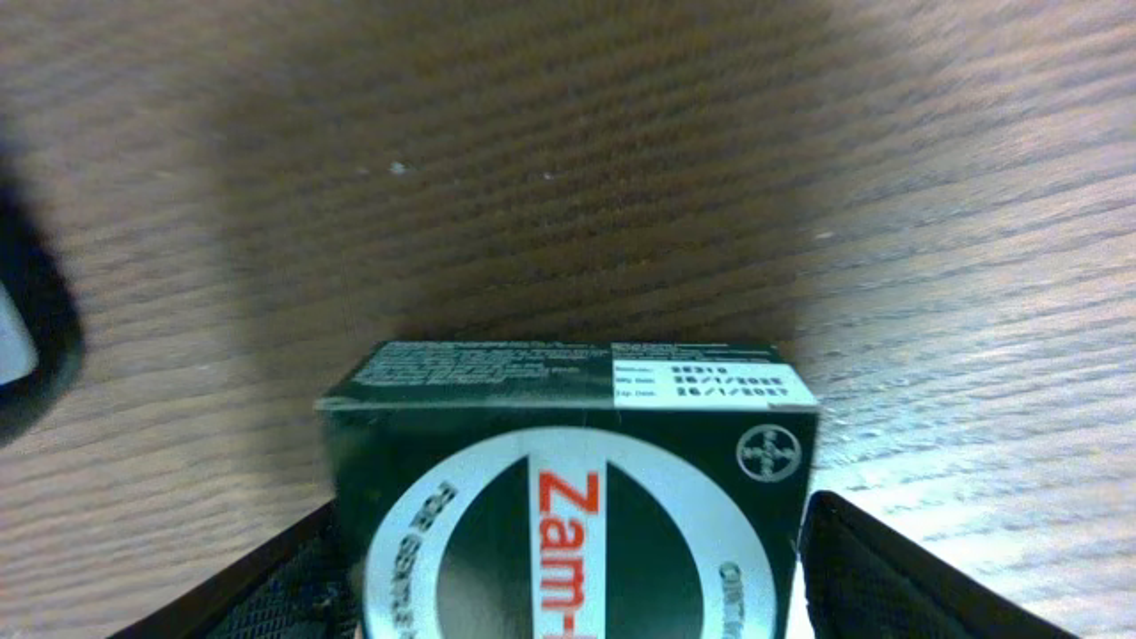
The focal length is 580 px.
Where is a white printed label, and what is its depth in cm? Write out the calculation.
Location: (657, 384)
Opposite edges: (613, 385), (803, 385)
Size in pixels = 803 − 613 = 190 px
True size ≈ 2.5 cm
Depth = focal length × true size ÷ size in pixels = 580 × 2.5 ÷ 190 = 7.6 cm
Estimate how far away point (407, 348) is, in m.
0.09
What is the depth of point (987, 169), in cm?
8.4
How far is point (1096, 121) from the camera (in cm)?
8.1
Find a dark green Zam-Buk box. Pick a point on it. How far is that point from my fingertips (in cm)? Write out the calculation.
Where the fingertips would meet: at (566, 524), depth ≈ 9.5 cm
Dark green Zam-Buk box: at (574, 476), depth ≈ 7.2 cm
Ahead = object depth − fingertip depth = 7.2 − 9.5 = -2.3 cm
Right of the fingertips ≈ 0.1 cm
Down from the fingertips ≈ -1.4 cm
Straight-line distance = √(ahead² + right² + down²) = √((-2.3)² + 0.1² + (-1.4)²) = 2.7 cm
